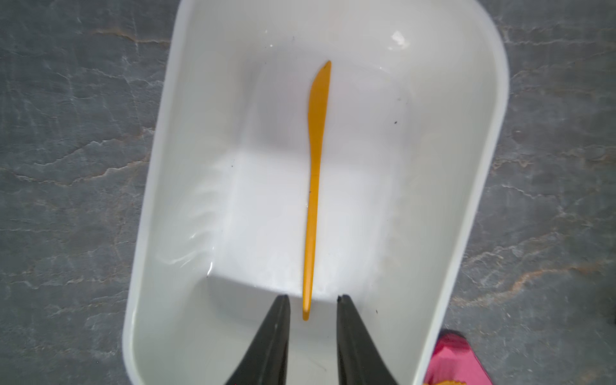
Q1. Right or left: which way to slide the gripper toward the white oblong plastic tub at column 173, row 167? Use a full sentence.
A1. The side of the gripper that the white oblong plastic tub is on is the left.

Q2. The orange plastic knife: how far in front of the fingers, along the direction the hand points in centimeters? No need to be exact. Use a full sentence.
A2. To be level with the orange plastic knife, the gripper must still advance 9 cm.

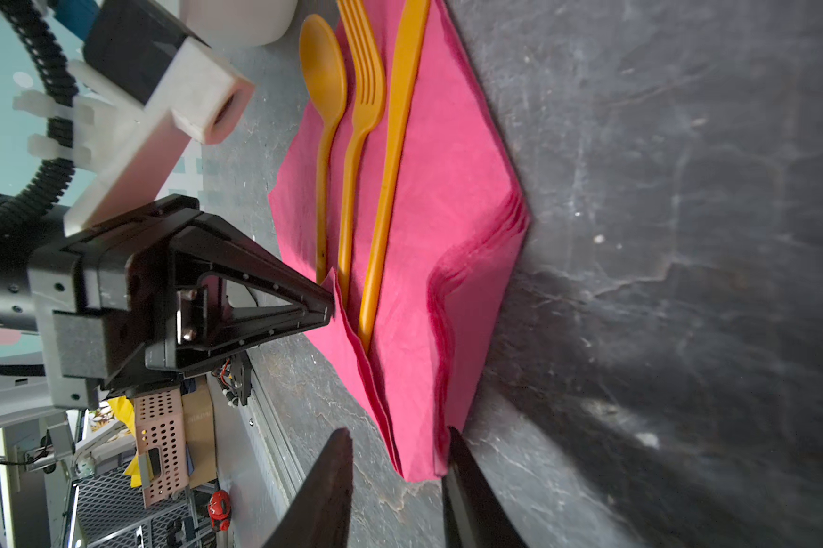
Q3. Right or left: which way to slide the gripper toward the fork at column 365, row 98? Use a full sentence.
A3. The side of the gripper that the fork at column 365, row 98 is on is the left.

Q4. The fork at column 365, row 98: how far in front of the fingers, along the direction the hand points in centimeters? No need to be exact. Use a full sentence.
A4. To be level with the fork at column 365, row 98, the gripper must still advance 10 cm.

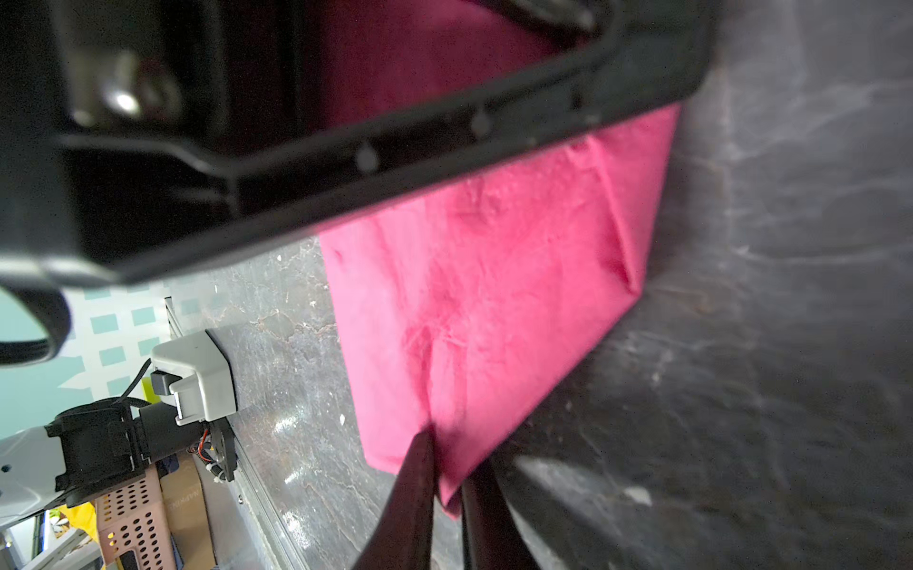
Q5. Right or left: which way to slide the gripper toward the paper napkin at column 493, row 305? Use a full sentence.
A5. The side of the gripper that the paper napkin at column 493, row 305 is on is the right.

